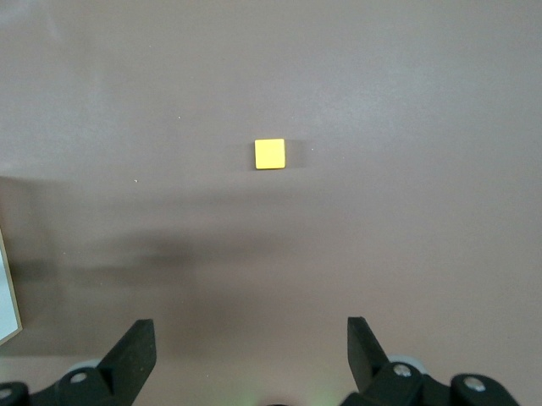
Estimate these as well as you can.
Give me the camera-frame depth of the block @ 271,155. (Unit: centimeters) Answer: 58.4 centimeters
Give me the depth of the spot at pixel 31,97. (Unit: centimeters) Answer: 63.6 centimeters
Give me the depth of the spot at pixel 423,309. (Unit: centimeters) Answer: 64.3 centimeters
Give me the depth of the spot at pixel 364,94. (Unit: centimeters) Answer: 58.0 centimeters
